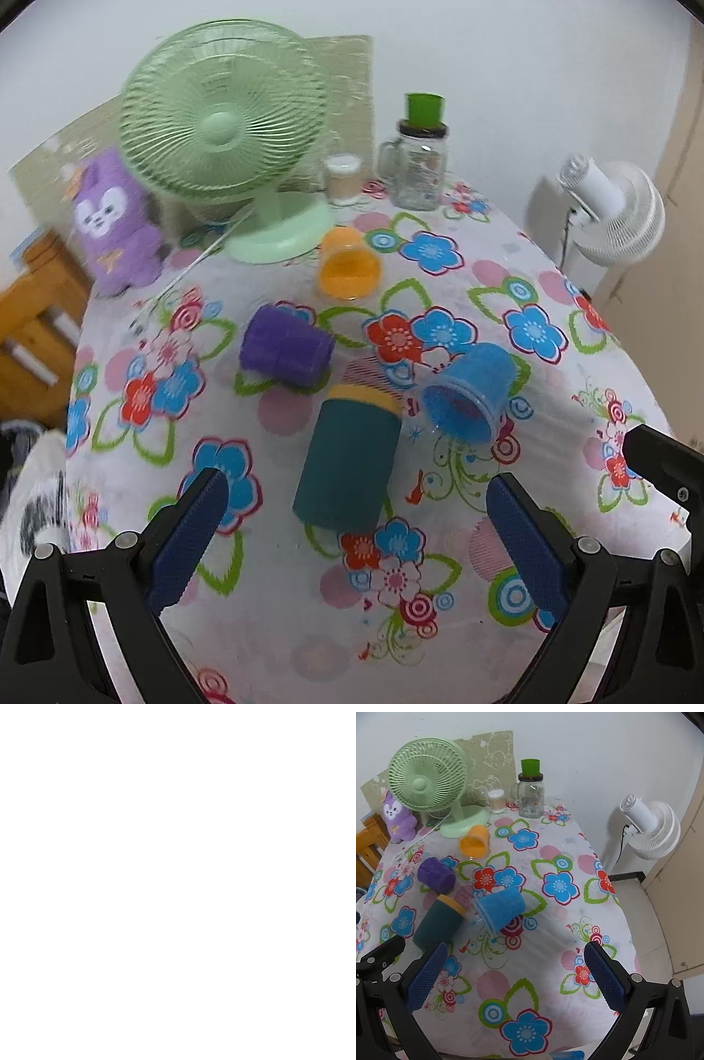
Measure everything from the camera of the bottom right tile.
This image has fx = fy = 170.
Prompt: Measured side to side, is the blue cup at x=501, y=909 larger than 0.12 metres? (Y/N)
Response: N.

